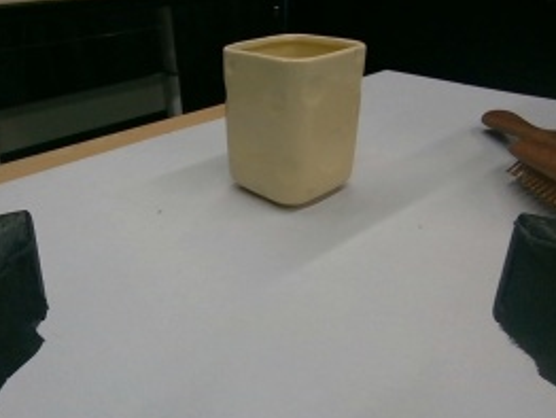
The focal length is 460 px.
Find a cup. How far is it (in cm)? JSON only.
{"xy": [291, 71], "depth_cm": 29.3}
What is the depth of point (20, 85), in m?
1.745
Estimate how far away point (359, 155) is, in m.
0.440
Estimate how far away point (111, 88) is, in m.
1.753
